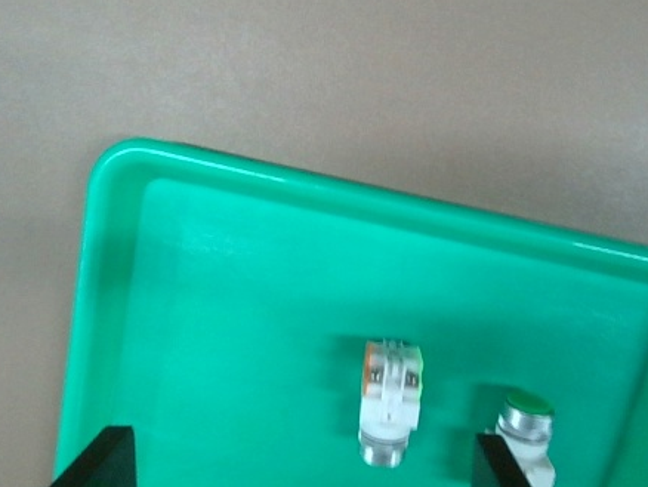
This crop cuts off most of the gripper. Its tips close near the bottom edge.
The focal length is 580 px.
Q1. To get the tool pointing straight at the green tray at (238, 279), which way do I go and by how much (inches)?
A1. 1.8 inches to the left, 1.2 inches up.

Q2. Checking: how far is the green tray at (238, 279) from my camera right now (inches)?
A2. 12.7 inches.

